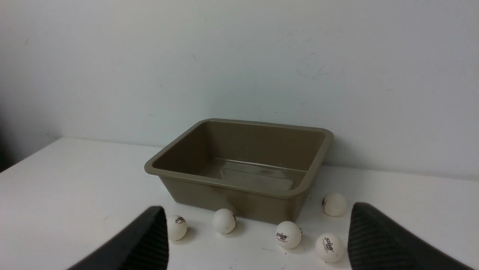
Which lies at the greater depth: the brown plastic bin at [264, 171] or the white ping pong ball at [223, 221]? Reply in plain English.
The brown plastic bin, it's more distant.
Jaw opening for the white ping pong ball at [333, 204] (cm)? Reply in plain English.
Around 4.0 cm, I'd say.
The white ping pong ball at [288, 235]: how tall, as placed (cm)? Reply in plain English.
It's 3.9 cm tall.
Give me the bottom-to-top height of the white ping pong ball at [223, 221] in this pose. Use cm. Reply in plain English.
It stands 3.8 cm high.
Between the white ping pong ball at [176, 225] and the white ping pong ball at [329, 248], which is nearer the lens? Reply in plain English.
The white ping pong ball at [329, 248], I think.
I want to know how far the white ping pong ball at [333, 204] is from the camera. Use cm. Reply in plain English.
Somewhere near 56.1 cm.
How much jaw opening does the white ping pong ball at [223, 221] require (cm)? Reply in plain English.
Maybe 3.9 cm.
